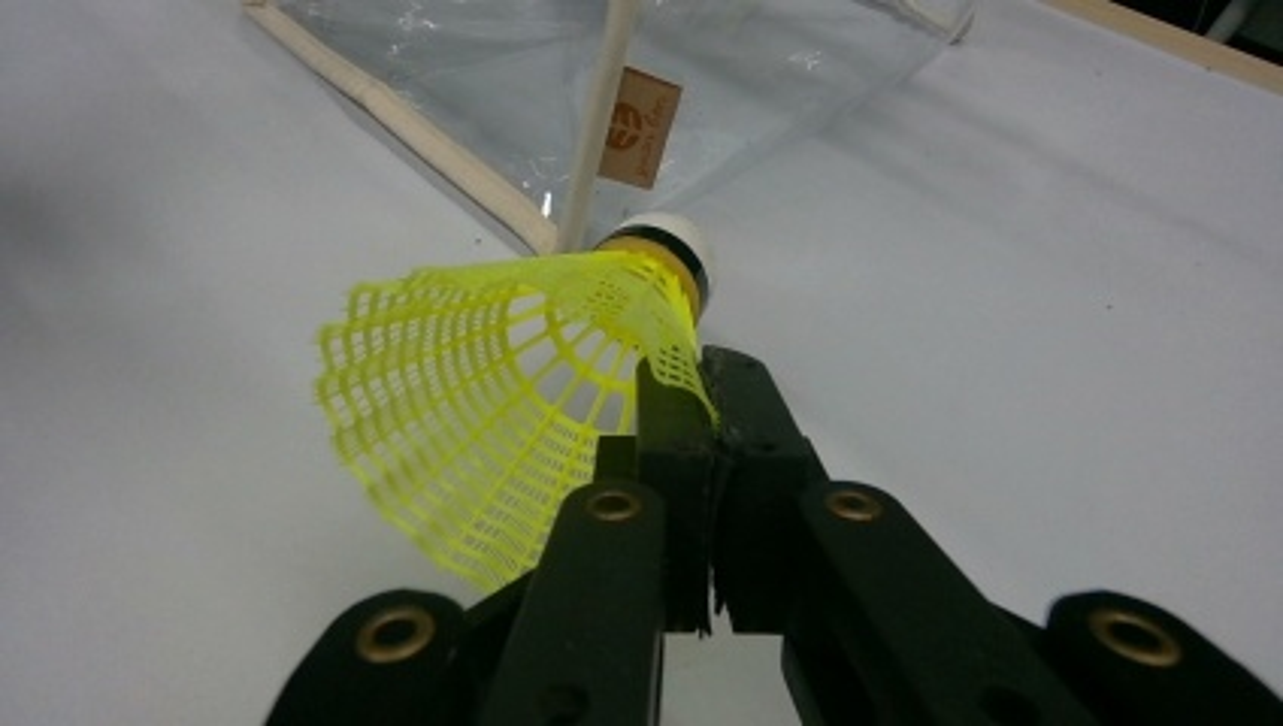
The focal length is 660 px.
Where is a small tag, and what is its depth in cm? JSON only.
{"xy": [649, 98], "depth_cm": 18.0}
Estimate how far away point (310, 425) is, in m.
0.164
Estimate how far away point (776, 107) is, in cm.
26.5
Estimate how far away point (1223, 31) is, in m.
1.222
